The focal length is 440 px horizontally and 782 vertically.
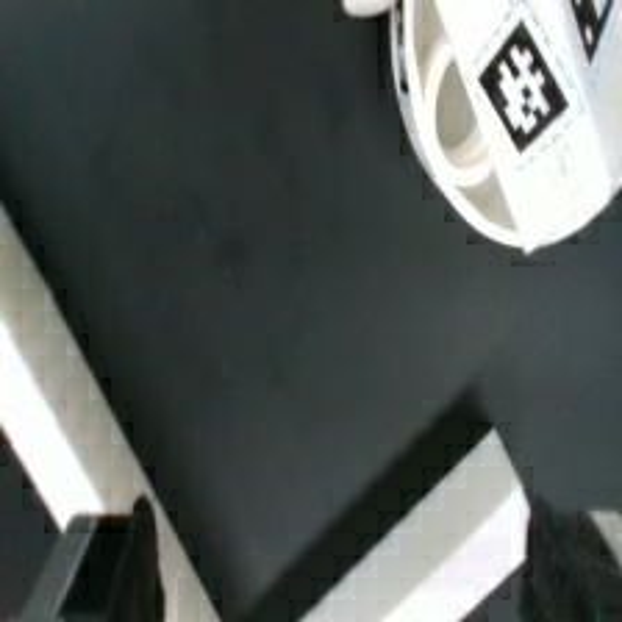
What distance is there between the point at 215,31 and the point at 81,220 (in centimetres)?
7.7

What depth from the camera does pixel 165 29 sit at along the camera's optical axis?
184 millimetres

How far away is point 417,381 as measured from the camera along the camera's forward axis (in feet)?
0.700

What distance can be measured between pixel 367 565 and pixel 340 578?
1.6 centimetres

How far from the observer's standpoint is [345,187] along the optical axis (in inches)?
7.73

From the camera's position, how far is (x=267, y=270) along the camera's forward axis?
7.97 inches

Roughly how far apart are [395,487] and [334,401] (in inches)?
1.63

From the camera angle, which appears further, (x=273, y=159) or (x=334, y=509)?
(x=334, y=509)

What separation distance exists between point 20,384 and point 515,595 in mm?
244

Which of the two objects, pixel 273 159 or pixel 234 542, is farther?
pixel 234 542

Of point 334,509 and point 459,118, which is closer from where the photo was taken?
point 459,118

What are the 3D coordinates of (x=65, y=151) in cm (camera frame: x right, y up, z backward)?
(-10.9, 3.8, -19.2)

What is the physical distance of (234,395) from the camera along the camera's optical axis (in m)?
0.213

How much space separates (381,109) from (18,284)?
16.0cm

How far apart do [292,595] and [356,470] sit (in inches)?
2.09

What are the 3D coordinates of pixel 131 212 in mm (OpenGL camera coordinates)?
(-82, 24, -197)

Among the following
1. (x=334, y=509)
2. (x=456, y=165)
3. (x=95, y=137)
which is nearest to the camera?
(x=456, y=165)

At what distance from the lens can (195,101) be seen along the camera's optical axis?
0.189 meters

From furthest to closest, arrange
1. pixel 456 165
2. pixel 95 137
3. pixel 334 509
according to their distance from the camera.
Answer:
pixel 334 509, pixel 95 137, pixel 456 165

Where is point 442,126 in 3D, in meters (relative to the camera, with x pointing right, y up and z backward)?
(0.053, 0.042, -0.181)

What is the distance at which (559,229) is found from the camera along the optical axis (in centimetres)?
15.1

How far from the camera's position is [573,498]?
227 millimetres

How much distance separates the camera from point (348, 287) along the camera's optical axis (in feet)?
0.671
